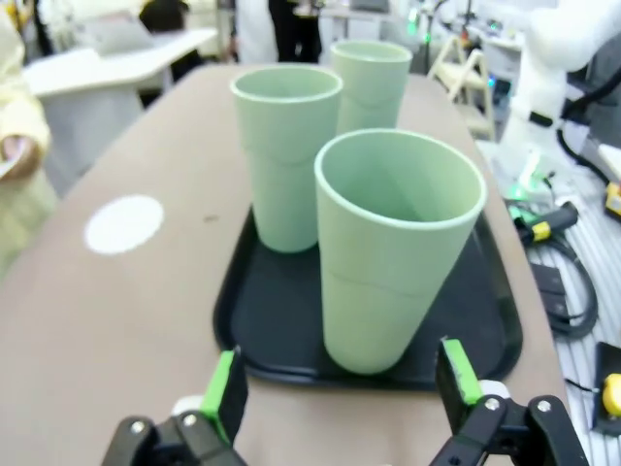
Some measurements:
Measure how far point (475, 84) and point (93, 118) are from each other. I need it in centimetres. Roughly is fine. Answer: 182 cm.
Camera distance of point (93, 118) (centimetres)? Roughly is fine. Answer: 119 cm.
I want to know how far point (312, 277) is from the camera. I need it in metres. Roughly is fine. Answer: 0.33 m.
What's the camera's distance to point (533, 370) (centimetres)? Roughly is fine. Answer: 26 cm.
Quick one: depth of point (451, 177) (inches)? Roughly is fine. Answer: 8 in.
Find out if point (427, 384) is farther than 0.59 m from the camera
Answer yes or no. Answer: No.
